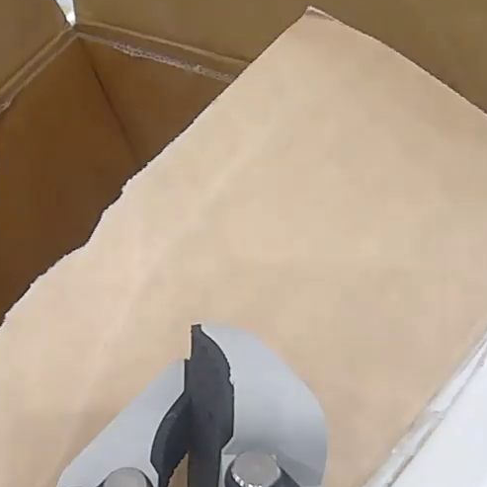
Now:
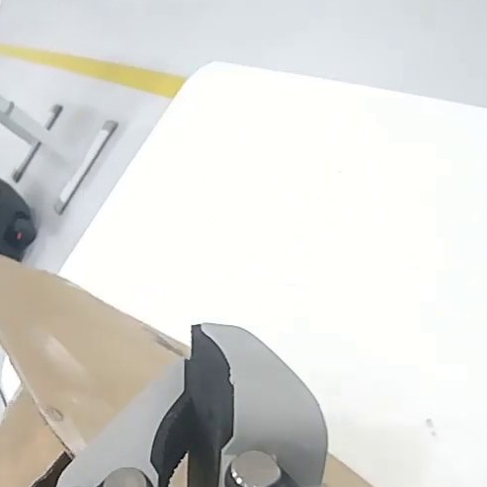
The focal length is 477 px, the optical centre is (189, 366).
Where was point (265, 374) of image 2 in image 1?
moved
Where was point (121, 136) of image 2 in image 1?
hidden
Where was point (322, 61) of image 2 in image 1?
hidden
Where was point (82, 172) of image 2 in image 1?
out of view
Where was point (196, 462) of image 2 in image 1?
on the gripper
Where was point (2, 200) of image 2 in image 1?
out of view
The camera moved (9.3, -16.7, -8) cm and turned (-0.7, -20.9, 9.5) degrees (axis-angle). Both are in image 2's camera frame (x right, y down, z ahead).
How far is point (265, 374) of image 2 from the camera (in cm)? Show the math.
Match in image 1: it moved, so can't triangulate
Depth ~ 10.2 cm
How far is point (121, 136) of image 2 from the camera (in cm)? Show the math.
Match in image 1: hidden, so can't triangulate
Depth ~ 205.9 cm
